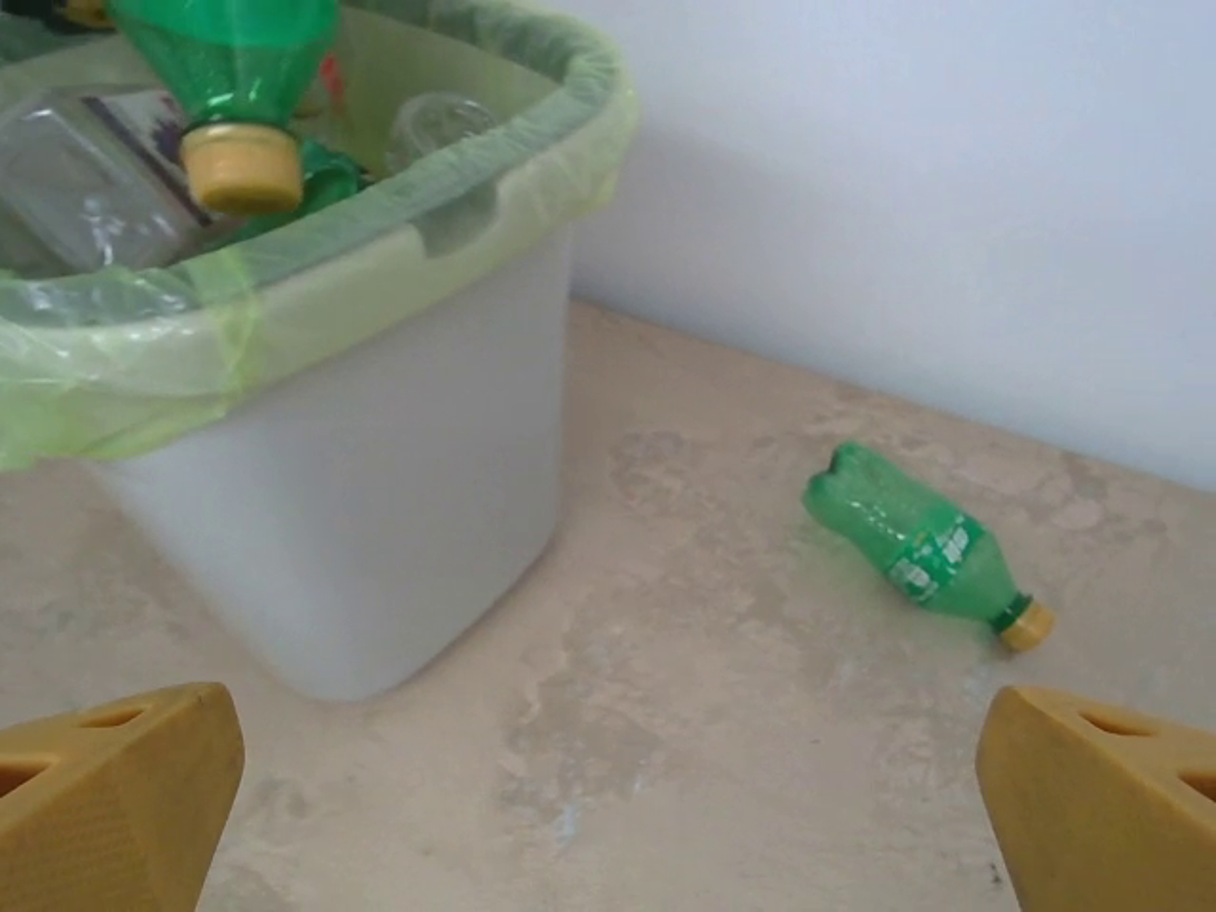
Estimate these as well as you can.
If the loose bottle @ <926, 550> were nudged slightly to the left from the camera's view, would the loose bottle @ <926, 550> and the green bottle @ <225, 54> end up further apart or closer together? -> closer together
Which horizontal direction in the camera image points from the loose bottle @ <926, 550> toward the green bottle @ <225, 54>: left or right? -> left
